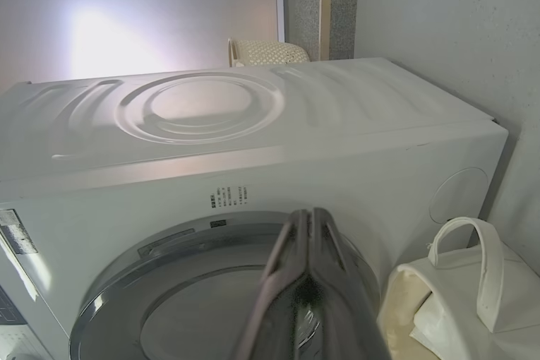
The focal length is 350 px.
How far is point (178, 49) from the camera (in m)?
1.133
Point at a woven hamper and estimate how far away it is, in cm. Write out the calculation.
Position in the image: (265, 51)
Edges: (228, 52), (307, 52)
Size in pixels = 307 − 228 = 79 px
Real size ≈ 22.2 cm
Distance from the camera = focal length × real size ÷ size in pixels = 350 × 22.2 ÷ 79 = 98.4 cm
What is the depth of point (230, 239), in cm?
42.0
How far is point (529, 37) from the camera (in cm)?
47.7
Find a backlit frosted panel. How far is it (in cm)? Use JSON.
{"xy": [72, 1], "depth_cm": 98.5}
